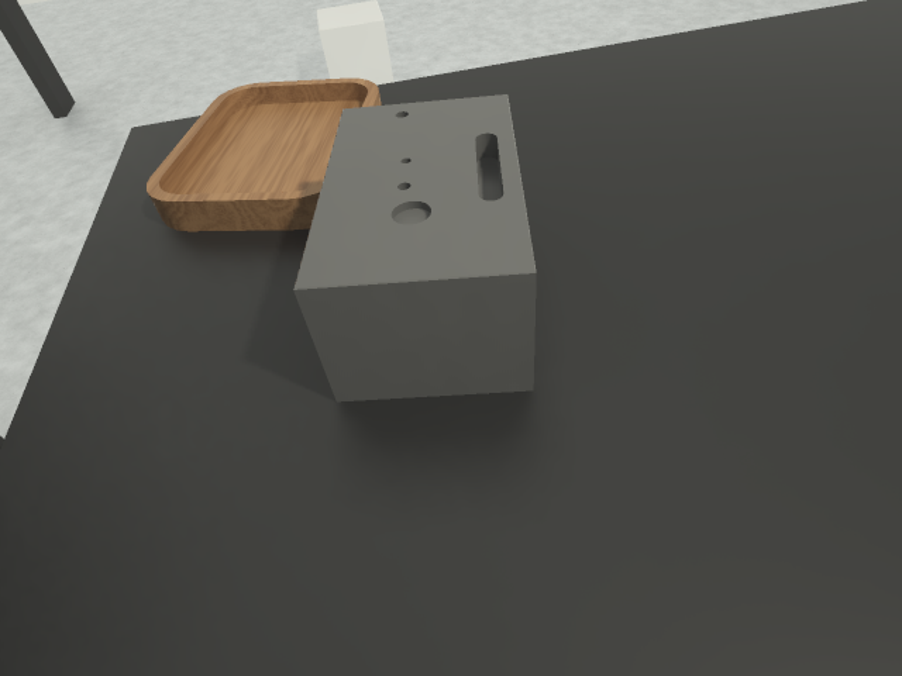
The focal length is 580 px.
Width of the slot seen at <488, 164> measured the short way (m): 0.01m
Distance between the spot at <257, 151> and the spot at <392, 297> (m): 0.25m
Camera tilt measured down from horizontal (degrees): 47°
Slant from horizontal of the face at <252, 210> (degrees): 90°
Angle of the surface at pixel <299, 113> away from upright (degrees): 90°
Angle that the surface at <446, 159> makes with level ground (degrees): 0°
